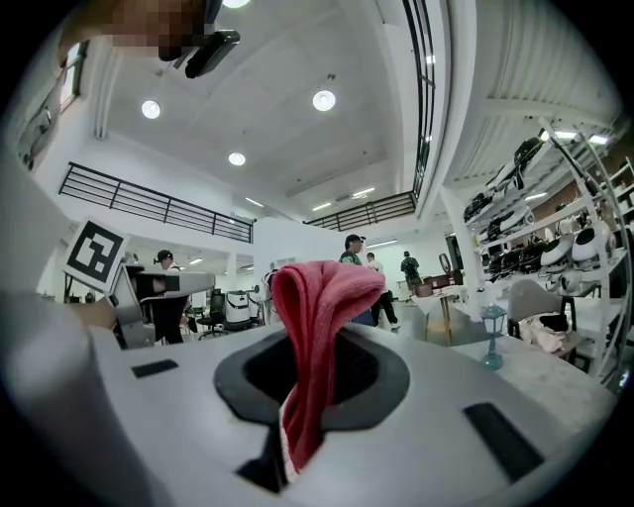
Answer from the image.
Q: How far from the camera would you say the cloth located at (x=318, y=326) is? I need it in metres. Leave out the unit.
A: 0.08
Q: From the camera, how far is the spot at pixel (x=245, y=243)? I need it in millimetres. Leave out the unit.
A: 4955
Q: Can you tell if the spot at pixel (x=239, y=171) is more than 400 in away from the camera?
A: no
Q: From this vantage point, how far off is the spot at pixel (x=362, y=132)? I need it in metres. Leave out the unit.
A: 4.15
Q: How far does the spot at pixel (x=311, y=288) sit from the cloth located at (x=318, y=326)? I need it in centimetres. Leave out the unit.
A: 2
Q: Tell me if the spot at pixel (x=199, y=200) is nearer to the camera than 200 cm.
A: no
